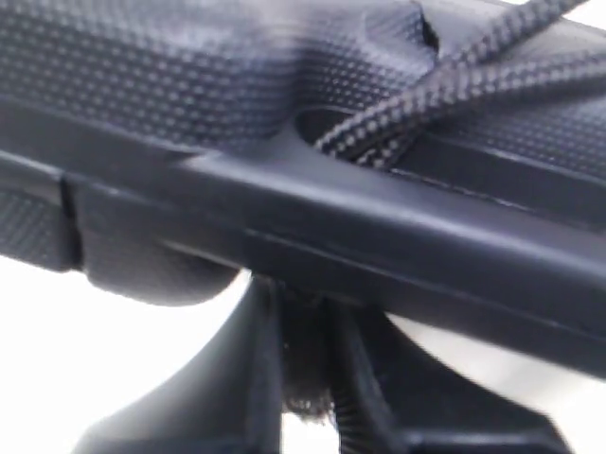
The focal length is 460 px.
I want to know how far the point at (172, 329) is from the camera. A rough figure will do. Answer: 24 cm from the camera.
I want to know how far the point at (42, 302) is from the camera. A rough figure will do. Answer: 24 cm from the camera.
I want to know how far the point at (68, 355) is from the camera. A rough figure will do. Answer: 23 cm from the camera.
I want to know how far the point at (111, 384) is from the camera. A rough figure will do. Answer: 23 cm from the camera.
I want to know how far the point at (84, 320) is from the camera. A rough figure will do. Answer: 24 cm from the camera.
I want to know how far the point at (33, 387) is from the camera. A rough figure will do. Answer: 23 cm from the camera.
